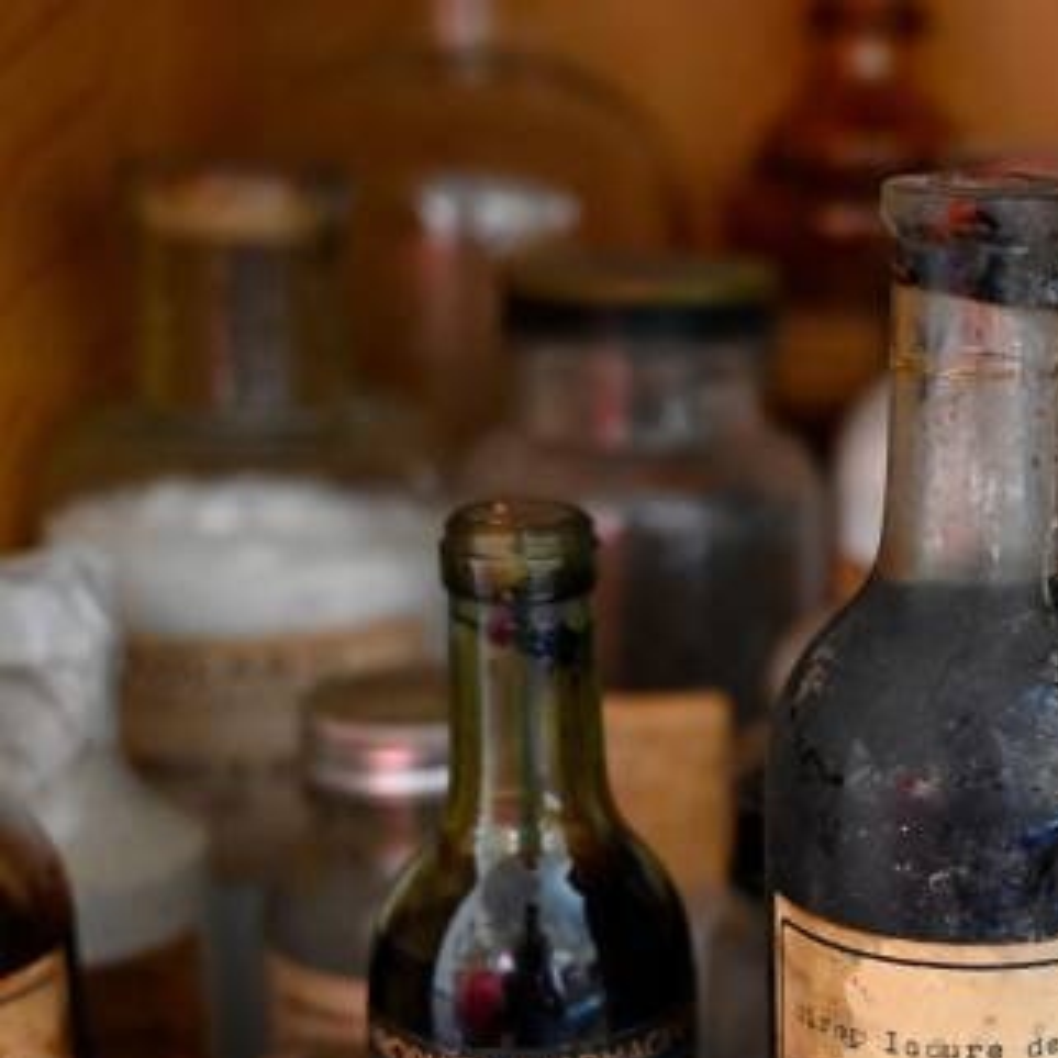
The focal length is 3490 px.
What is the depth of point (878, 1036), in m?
0.57
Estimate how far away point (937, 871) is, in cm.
56.1
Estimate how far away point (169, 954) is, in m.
0.69
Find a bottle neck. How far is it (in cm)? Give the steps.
Position in the image: (980, 443)
Edges: (973, 301), (983, 581)
Size in the image = √((983 − 973)² + (581 − 301)²) = 280 px
True size ≈ 4.5 cm
Depth = focal length × true size / size in the image = 3490 × 4.5 / 280 = 56.1 cm
